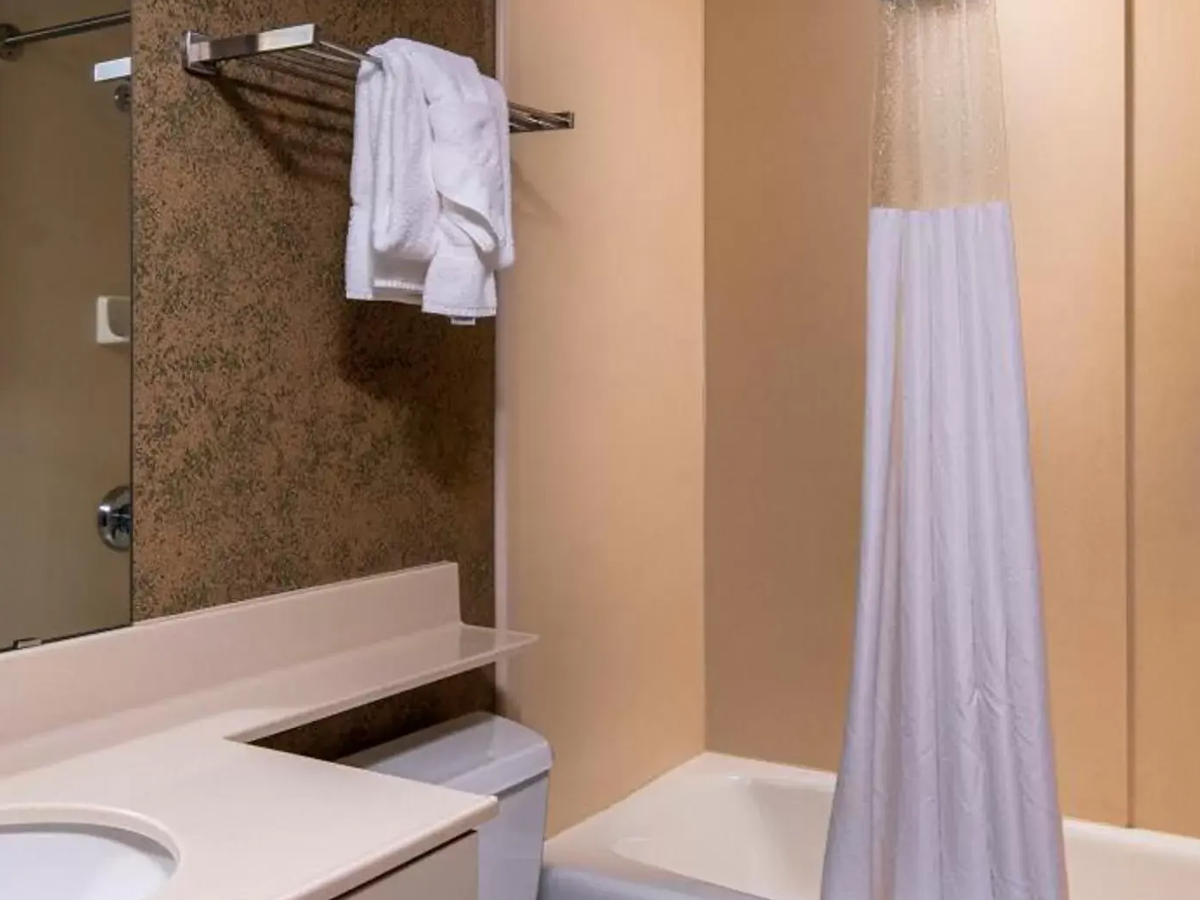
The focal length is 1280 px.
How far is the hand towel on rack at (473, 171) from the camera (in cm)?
182.0
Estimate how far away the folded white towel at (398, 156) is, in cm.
177.3
